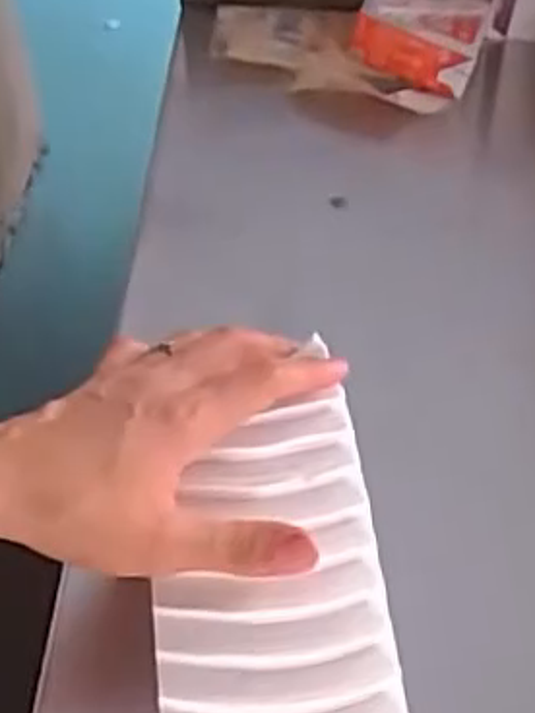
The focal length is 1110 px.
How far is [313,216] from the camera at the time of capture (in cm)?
71.3

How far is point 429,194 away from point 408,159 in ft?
0.097

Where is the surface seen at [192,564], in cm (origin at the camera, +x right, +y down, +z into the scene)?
(-2.9, 8.1, 44.3)

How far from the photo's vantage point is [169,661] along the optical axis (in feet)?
1.451

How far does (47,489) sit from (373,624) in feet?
0.458

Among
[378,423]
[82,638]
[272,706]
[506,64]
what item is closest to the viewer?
[272,706]

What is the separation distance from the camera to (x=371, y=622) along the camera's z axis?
450 millimetres

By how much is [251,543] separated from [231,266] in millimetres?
293

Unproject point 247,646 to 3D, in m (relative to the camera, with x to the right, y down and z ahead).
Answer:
(-0.008, 0.114, 0.446)

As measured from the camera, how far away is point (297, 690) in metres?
0.436

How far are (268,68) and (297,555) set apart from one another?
40.7cm

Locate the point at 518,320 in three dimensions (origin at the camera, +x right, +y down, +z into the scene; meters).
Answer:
(0.160, -0.023, 0.696)

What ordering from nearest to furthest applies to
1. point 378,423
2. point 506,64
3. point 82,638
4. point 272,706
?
point 272,706, point 82,638, point 378,423, point 506,64

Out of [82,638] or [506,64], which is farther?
[506,64]

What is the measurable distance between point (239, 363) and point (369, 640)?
12.6cm

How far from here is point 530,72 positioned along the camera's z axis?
792 mm

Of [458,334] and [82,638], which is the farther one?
[458,334]

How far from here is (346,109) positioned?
2.422 feet

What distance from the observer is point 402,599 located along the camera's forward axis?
0.661 meters

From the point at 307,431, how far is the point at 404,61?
0.335 meters

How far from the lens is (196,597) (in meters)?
0.454

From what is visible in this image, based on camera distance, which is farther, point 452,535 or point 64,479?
point 452,535

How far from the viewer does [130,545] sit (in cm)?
44.0
